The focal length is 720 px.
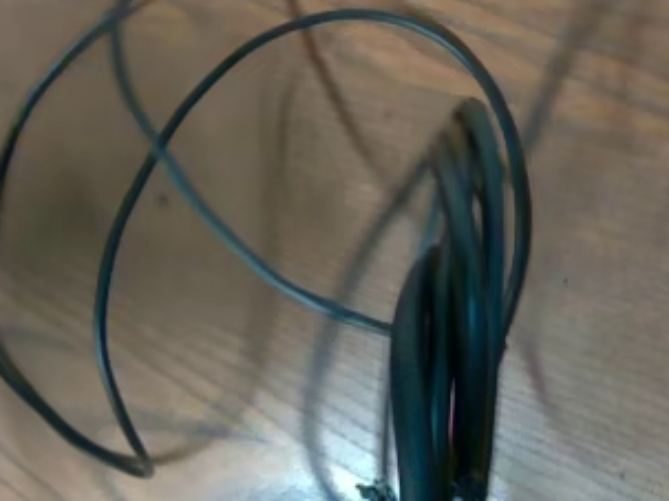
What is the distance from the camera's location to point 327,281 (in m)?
0.337

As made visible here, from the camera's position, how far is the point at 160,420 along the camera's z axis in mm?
363

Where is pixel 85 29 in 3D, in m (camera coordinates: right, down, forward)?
(-0.136, -0.121, 0.419)

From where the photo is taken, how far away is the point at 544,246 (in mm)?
299

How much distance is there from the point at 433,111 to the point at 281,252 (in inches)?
3.85

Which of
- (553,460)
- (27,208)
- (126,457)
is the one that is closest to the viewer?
(553,460)

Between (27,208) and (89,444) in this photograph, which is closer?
(89,444)

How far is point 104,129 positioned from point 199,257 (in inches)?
3.74

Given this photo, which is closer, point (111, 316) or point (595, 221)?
point (595, 221)

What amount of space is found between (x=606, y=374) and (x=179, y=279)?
0.692ft

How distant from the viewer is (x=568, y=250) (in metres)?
0.294

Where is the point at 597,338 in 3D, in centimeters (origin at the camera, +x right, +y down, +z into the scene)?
(10.8, 3.6, 28.4)

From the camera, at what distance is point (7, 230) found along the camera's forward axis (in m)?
0.421

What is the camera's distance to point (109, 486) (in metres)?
0.370

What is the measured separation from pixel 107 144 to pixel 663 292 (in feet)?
0.955

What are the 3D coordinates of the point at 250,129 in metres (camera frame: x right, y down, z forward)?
(-0.040, -0.060, 0.366)

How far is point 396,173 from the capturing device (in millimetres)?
331

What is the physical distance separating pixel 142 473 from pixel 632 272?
0.254 m

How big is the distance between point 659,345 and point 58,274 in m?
0.307

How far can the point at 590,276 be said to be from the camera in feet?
0.947

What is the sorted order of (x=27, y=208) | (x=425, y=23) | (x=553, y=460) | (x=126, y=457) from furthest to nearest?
(x=27, y=208), (x=126, y=457), (x=425, y=23), (x=553, y=460)

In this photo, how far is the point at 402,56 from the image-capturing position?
339 millimetres

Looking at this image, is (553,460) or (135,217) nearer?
(553,460)
